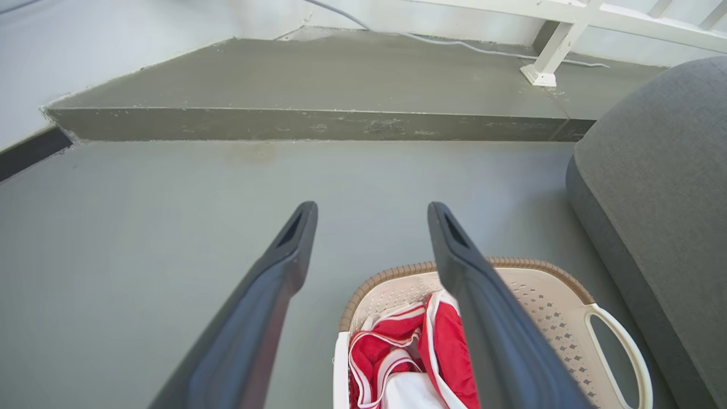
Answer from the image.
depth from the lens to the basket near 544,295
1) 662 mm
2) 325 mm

2)

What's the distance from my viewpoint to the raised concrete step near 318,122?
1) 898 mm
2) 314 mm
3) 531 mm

3)

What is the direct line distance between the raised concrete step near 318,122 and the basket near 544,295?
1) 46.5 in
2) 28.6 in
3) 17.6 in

3)

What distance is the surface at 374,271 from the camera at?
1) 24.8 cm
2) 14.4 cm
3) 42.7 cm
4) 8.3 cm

3)

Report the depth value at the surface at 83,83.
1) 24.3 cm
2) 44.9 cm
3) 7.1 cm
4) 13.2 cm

2)

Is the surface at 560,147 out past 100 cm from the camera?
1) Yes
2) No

2)

